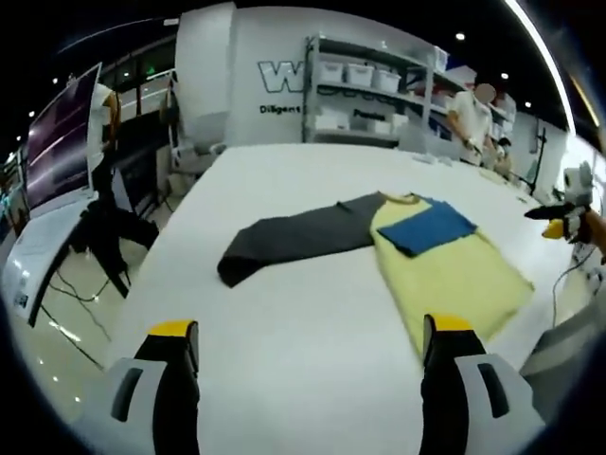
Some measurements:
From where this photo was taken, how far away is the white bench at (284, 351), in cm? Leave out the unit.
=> 18.2
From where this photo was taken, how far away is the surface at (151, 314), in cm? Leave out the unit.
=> 19.1
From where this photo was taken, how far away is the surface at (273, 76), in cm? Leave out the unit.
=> 200.8
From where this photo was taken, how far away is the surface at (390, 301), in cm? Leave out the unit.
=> 23.7
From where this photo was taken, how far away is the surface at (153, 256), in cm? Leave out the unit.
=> 28.1
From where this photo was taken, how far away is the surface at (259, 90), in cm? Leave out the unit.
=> 207.9
